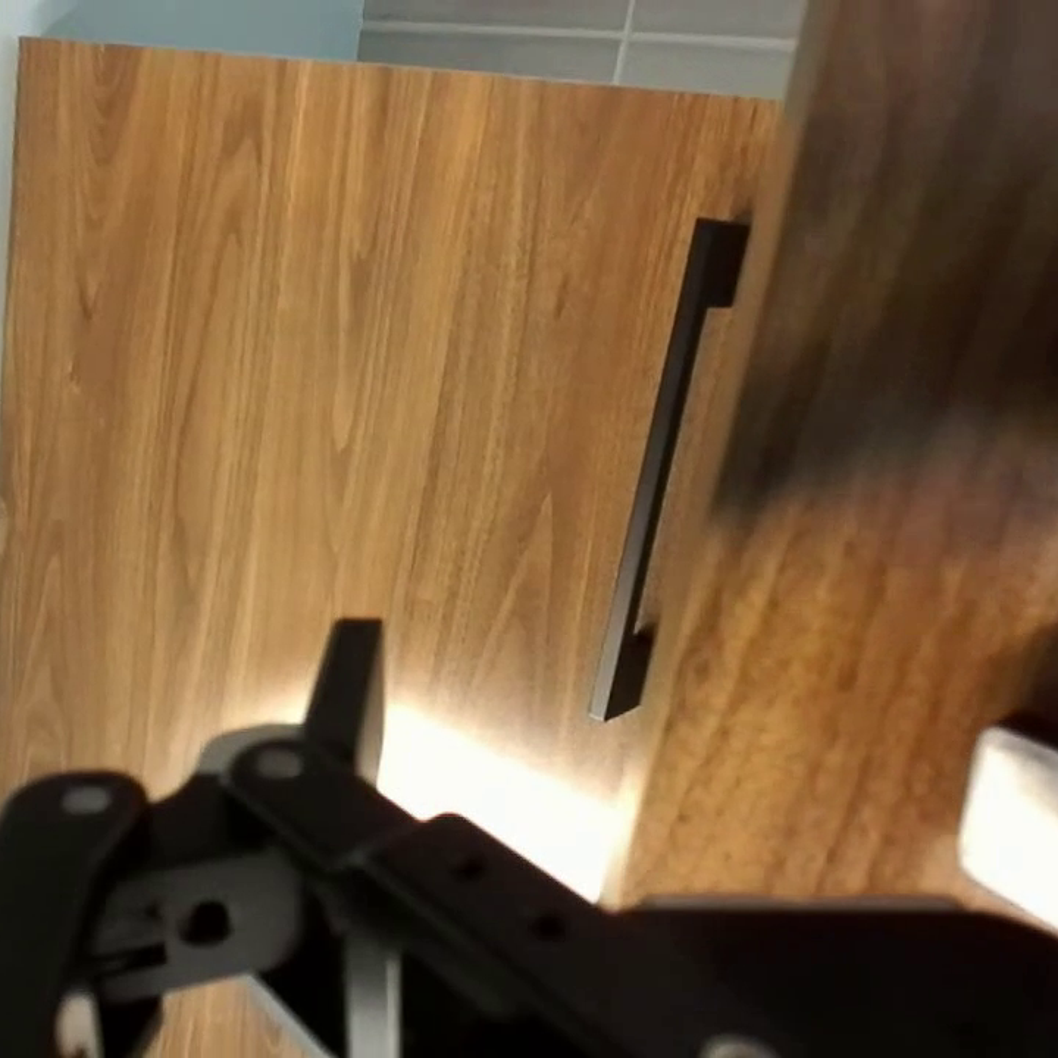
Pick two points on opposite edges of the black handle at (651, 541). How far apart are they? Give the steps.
Real span ≈ 21.7 cm
Edges: (612, 719), (723, 220)
Span in the image = √((723 − 612)² + (719 − 220)²) = 511 px
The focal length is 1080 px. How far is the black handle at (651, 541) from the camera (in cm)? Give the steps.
Depth = focal length × real span / span in the image = 1080 × 21.7 / 511 = 45.9 cm
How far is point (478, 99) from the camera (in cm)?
51.6
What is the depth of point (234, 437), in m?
0.65
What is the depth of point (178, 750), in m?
0.71
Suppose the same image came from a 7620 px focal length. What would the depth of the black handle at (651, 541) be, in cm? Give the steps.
Depth = focal length × real span / span in the image = 7620 × 21.7 / 511 = 323.6 cm
